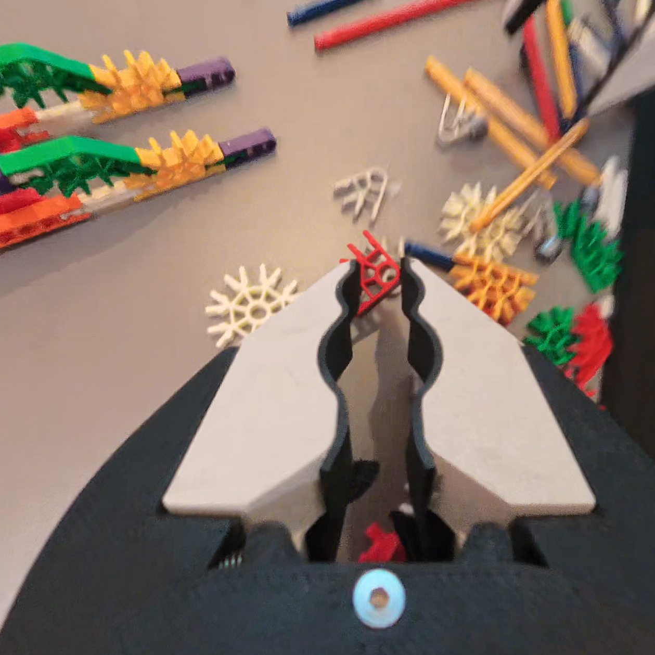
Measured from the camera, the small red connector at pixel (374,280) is 154 millimeters away.
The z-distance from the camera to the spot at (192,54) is 193 millimeters.
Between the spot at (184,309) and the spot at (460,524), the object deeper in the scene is the spot at (184,309).
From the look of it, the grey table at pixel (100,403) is 161 millimeters from the camera.
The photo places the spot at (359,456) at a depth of 162 millimeters.
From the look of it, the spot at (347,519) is 157 millimeters from the camera.
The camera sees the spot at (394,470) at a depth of 162 millimeters.
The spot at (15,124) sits 165 millimeters from the camera.
